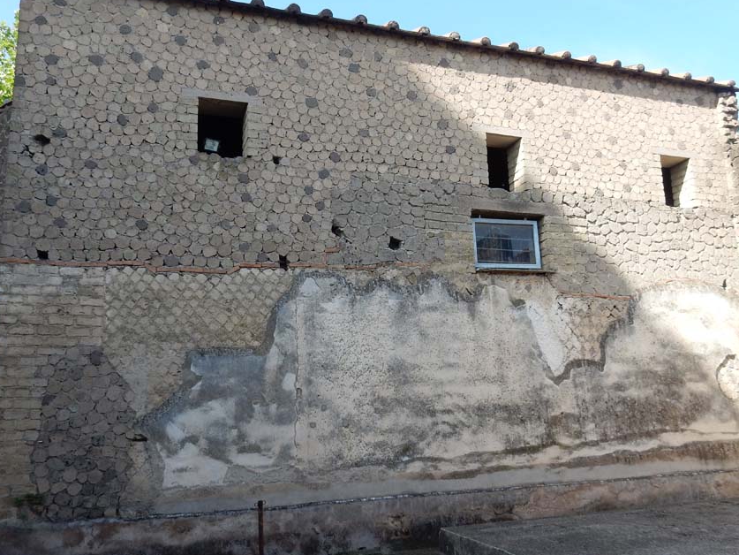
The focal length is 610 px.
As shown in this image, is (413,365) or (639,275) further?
(639,275)

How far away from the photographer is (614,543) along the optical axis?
456 cm

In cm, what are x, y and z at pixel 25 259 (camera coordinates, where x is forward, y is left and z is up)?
(529, 295, 15)

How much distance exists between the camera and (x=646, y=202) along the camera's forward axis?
760cm

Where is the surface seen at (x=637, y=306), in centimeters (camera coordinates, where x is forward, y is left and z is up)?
(719, -315, -34)

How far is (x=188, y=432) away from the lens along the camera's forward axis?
5.37m

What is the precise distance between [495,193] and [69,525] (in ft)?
17.3

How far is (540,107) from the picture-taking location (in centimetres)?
741

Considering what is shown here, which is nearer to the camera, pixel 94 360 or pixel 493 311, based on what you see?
pixel 94 360

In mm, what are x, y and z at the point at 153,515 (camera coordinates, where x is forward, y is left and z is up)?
(5130, 1808, -1990)

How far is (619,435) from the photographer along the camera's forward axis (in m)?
6.73

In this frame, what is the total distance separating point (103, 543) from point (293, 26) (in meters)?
5.24

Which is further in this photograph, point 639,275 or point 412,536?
point 639,275

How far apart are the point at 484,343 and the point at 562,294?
1160 millimetres

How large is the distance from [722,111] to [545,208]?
127 inches

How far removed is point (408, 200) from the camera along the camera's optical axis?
21.7 ft

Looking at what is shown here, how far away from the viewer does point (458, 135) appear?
276 inches

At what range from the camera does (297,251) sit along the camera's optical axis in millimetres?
6076

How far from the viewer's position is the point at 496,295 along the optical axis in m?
6.65

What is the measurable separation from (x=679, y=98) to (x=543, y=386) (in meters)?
4.41

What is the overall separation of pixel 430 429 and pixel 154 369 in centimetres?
269
